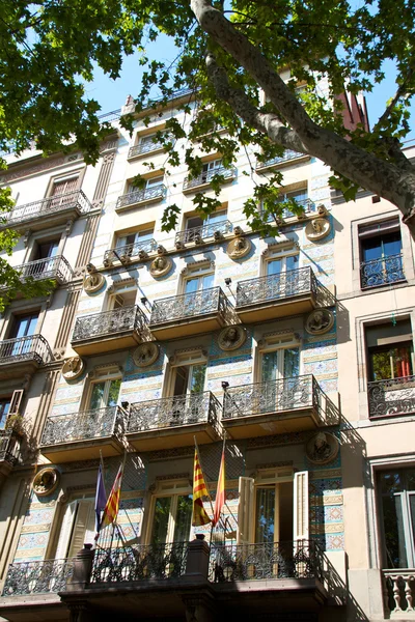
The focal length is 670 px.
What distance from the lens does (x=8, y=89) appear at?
1670 cm

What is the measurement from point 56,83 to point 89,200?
962 centimetres

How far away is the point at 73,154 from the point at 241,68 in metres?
12.2

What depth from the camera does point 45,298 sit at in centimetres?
2361

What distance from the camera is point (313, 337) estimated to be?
1766 centimetres

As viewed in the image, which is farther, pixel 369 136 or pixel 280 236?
pixel 280 236

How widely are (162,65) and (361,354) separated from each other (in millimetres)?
9171

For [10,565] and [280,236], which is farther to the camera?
[280,236]

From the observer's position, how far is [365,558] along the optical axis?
539 inches

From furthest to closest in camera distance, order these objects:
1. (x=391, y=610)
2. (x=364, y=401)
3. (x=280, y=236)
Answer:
1. (x=280, y=236)
2. (x=364, y=401)
3. (x=391, y=610)

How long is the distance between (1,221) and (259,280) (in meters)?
9.42

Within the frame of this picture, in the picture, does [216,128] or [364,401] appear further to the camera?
[216,128]

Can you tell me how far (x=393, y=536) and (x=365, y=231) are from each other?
8.63 m

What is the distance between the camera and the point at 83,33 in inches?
648

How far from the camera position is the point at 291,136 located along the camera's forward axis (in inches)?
455

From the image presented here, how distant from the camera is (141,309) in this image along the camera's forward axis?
2108 cm

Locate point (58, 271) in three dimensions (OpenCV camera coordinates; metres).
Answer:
(-5.33, -1.43, 23.89)

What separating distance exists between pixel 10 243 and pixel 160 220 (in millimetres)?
5300

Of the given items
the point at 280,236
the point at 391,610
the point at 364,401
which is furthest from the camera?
the point at 280,236

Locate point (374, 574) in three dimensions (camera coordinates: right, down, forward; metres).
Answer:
(3.34, 5.29, 13.38)

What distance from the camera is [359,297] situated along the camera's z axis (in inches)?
696

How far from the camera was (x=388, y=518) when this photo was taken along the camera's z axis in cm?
1427

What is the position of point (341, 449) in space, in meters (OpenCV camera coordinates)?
(3.11, 3.20, 15.44)
